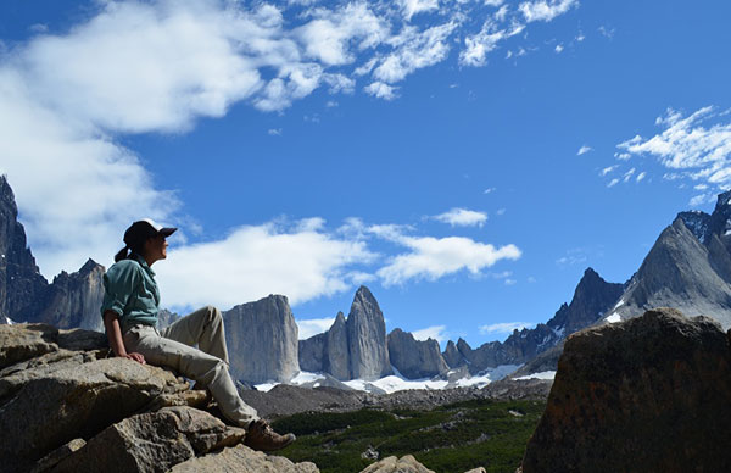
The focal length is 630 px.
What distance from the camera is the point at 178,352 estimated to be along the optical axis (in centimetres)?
891

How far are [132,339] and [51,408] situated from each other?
153 centimetres

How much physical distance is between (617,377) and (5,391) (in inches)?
310

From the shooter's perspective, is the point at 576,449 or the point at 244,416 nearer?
the point at 576,449

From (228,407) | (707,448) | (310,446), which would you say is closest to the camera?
(707,448)

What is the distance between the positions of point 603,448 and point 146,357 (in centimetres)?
608

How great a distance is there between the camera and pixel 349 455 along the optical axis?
58469 millimetres

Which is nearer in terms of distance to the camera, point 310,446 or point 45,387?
point 45,387

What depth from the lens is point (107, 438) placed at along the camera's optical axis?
7340mm

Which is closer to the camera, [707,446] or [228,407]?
[707,446]

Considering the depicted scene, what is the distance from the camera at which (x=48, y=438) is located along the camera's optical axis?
762cm

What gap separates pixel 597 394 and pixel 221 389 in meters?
5.00

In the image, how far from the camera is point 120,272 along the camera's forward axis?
29.1 ft

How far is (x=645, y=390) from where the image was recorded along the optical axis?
7332mm

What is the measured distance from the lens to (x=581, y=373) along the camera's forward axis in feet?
25.2

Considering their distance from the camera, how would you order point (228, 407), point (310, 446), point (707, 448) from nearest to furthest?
1. point (707, 448)
2. point (228, 407)
3. point (310, 446)

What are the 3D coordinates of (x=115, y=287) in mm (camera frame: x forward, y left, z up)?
(8789, 3494, -706)

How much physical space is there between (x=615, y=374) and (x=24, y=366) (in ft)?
27.3

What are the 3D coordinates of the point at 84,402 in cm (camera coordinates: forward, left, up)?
(774, 345, -204)

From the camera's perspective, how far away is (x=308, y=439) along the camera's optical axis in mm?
74750

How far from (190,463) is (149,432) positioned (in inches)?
25.0

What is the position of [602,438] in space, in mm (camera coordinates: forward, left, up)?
(7328, -2757, -2346)

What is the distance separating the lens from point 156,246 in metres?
9.77
